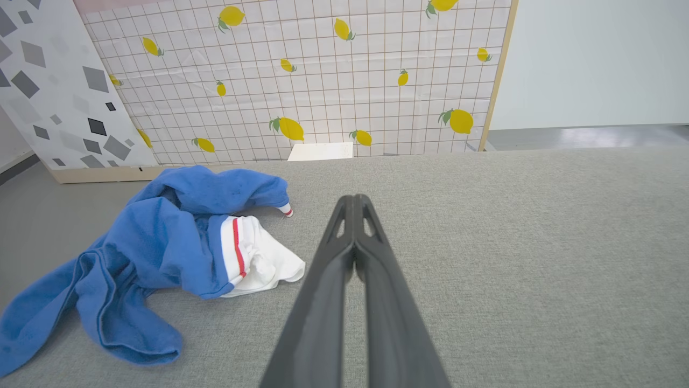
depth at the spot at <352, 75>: 82 cm
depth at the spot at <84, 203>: 104 cm
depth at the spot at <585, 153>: 41 cm
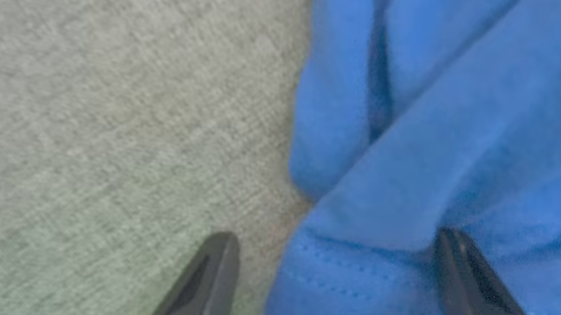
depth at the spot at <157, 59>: 10 cm
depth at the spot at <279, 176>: 10 cm
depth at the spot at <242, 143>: 10 cm
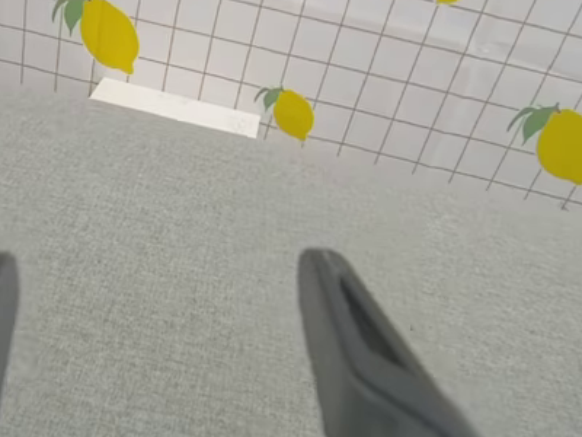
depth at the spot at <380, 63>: 91 cm
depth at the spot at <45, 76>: 92 cm
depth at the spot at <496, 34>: 89 cm
